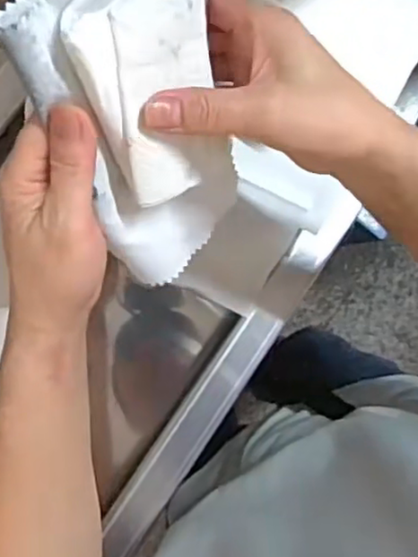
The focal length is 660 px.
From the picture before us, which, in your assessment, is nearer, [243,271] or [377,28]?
[377,28]

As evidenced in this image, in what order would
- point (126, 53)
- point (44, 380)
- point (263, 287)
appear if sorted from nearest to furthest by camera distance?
point (126, 53) < point (44, 380) < point (263, 287)

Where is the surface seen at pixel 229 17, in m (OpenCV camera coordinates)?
(0.011, -0.137, 0.332)

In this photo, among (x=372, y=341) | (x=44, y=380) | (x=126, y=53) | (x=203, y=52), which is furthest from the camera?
(x=372, y=341)

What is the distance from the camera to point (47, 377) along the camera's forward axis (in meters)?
0.363

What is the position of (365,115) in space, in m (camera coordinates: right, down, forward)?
(0.079, -0.082, 0.324)

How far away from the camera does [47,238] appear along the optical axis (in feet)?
1.048

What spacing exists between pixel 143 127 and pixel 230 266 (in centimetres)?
22.9

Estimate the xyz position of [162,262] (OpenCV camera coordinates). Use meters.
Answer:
(-0.029, -0.010, 0.420)

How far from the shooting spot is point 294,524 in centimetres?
43.5

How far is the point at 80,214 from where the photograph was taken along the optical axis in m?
0.321

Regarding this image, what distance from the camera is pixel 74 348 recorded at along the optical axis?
1.214 ft

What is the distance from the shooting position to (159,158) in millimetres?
339

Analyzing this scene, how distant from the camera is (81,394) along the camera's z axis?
38.5 cm

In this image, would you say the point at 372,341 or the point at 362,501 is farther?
the point at 372,341

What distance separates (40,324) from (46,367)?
0.028 m

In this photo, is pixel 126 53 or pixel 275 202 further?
pixel 275 202

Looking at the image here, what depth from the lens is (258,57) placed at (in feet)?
1.068

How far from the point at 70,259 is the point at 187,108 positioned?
9.4 centimetres

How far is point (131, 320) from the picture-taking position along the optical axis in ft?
3.746

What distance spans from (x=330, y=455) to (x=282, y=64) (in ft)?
0.959

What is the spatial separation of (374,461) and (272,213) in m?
0.184

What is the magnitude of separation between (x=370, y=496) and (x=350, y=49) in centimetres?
31.0
